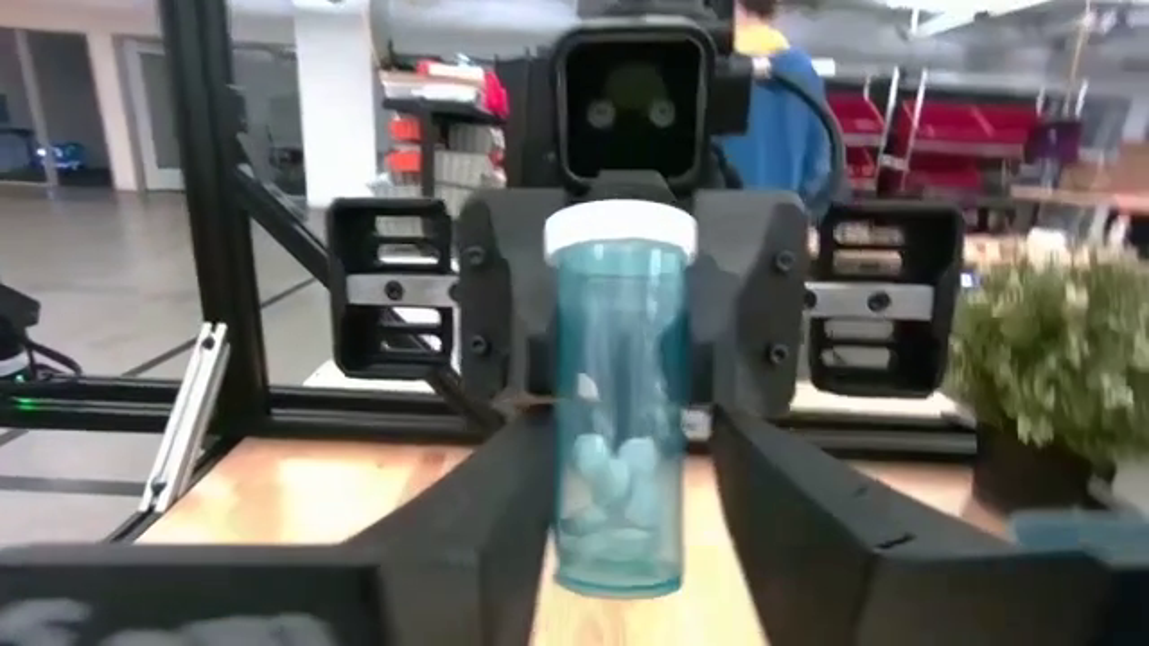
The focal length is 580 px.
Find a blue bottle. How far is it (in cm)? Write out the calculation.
Pixel: (620, 241)
Opposite edges: (620, 200), (620, 596)
Span in the image = 596 − 200 = 396 px
True span ≈ 6.4 cm
Depth = focal length × true span ÷ span in the image = 580 × 6.4 ÷ 396 = 9.4 cm
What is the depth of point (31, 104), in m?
4.102
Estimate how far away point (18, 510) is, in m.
0.406
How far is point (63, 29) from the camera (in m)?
4.103
